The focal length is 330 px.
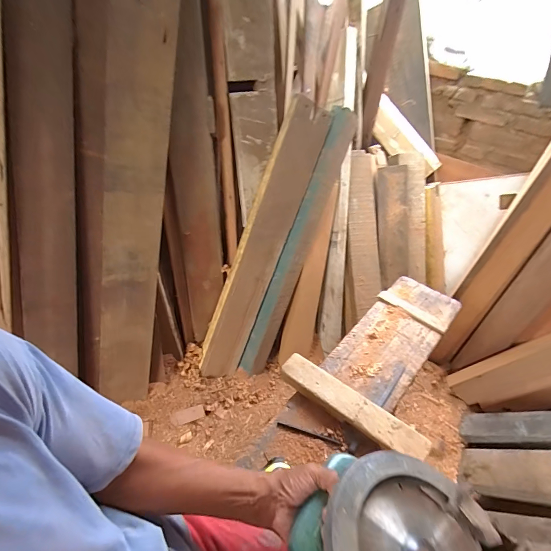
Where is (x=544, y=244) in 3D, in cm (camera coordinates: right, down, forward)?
(82.8, -9.7, 101.9)

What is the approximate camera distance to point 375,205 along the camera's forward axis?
1.30 meters

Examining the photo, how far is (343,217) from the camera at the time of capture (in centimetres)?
124.3

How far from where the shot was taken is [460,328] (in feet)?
4.12

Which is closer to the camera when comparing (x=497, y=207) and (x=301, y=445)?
(x=301, y=445)

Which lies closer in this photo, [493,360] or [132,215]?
[132,215]

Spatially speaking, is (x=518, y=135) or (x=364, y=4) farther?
(x=364, y=4)

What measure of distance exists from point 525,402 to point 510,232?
645 millimetres

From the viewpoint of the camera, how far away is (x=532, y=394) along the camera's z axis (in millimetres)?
1203

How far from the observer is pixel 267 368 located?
128.5 cm

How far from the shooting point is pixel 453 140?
145.4cm

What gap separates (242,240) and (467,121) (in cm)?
113.6

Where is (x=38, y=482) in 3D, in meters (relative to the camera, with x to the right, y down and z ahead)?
(-0.177, 0.155, 0.247)

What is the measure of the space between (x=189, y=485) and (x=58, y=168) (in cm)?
61.7

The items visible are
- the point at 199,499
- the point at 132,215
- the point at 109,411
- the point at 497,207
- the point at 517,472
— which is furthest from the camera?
the point at 497,207

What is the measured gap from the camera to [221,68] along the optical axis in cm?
77.4

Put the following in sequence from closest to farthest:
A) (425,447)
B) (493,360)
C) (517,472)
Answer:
(425,447) < (517,472) < (493,360)

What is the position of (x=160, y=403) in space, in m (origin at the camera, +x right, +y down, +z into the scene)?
(-0.342, 0.384, 0.987)

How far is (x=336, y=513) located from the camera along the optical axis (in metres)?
0.37

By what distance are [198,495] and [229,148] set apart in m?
0.81

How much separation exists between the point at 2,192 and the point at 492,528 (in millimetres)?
924

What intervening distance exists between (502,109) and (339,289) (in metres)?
0.96

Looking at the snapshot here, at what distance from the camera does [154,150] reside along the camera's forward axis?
2.411 feet
